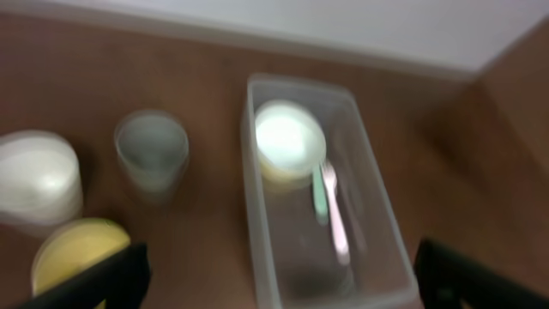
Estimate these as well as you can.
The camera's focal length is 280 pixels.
How far is the container at (304, 280) from the end of the gripper fingers?
1: 16.1 cm 2: 11.4 cm 3: 32.4 cm 4: 22.9 cm
3
